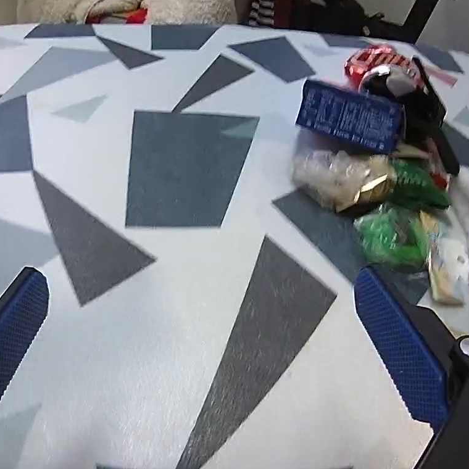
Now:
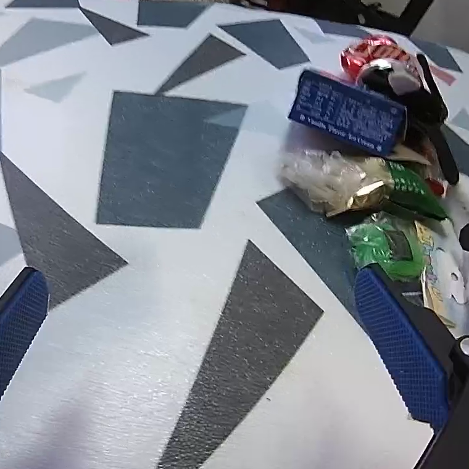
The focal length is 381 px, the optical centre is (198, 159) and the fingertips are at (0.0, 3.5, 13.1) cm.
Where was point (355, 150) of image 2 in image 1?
[359, 149]
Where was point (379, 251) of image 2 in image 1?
[386, 237]
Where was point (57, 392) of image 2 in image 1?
[93, 378]
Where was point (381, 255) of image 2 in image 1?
[388, 240]
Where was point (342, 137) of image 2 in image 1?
[347, 139]
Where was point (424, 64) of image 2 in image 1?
[420, 67]
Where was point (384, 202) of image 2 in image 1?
[389, 195]
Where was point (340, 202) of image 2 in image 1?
[347, 197]
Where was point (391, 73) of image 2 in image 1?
[389, 77]
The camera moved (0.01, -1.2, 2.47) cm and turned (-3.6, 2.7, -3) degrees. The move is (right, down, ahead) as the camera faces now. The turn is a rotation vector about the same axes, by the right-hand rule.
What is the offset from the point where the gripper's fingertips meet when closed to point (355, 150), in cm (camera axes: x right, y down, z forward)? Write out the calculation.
In image 1: (359, 149)
Lens distortion: too large to triangulate
Estimated depth ≈ 26.9 cm
Right of the camera ≈ 11.8 cm
Down from the camera ≈ -0.7 cm
From the fingertips = (right, down, depth) - fingertips = (11.8, -0.7, 26.9) - (0.0, 3.5, 13.1) = (11.8, -4.2, 13.8) cm
If I closed now, would that point be between the fingertips? no
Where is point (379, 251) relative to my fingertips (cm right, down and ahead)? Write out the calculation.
In image 1: (386, 237)
Lens distortion: significant, but it mostly cancels in the depth
With the camera's turn undone = (386, 237) rotated by (3.6, -2.7, 3) degrees = (359, 220)
Shift in y = 220 - 251 = -31 px
Pixels from centre = 220 - 159 = 61 px
Depth = (focal length × move down - pixels from centre × move ahead) / shift = (381 × (-1.2) - 61 × 2.47) / (-31) = (-457.2 - 150.67) / (-31) = -607.87 / (-31) = 19.6 cm
Right of the camera ≈ 10.4 cm
Down from the camera ≈ 5.3 cm
From the fingertips = (right, down, depth) - fingertips = (10.4, 5.3, 19.6) - (0.0, 3.5, 13.1) = (10.4, 1.8, 6.5) cm
If I closed now, would that point be between the fingertips? no
